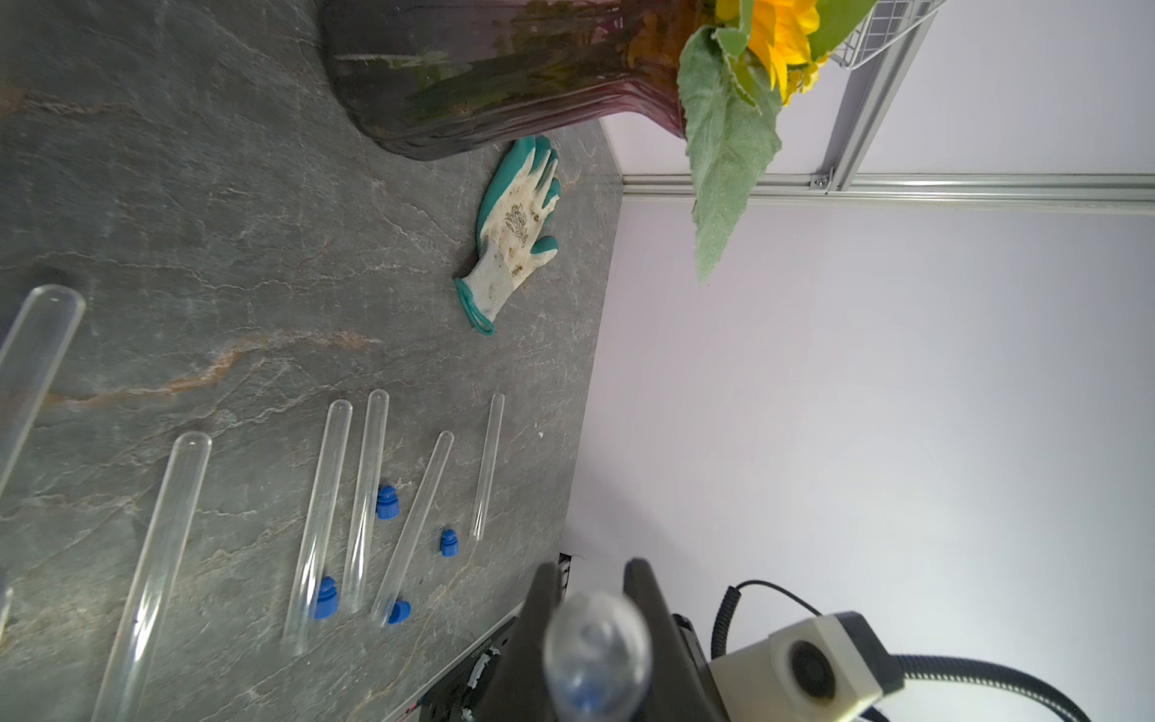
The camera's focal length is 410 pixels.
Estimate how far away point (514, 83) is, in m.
0.22
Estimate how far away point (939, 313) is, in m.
0.66
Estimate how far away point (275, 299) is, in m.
0.22
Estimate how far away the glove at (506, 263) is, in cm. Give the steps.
Real size: about 20.9 cm
Edges: (482, 333), (549, 142)
Size in the image = sqrt((549 - 482)^2 + (333 - 142)^2) = 202 px
Depth = focal length * real size / size in the image = 410 * 20.9 / 202 = 42.4 cm
